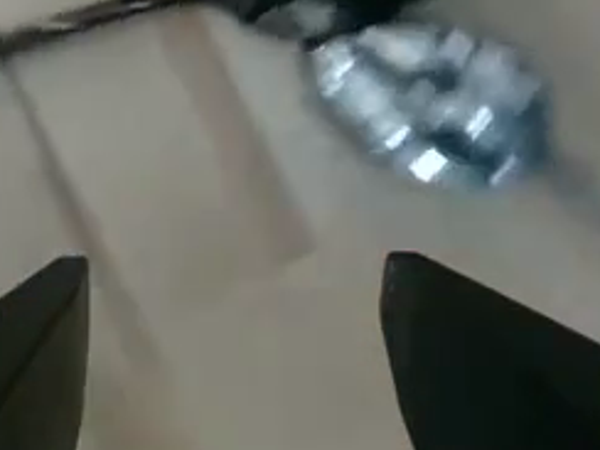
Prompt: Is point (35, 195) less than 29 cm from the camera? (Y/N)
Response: Y

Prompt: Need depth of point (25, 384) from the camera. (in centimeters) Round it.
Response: 7 cm

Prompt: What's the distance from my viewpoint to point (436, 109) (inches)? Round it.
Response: 7 in

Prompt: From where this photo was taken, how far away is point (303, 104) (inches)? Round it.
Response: 7 in

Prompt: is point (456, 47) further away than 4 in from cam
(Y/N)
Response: Y

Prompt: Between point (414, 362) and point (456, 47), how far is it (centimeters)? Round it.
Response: 9 cm

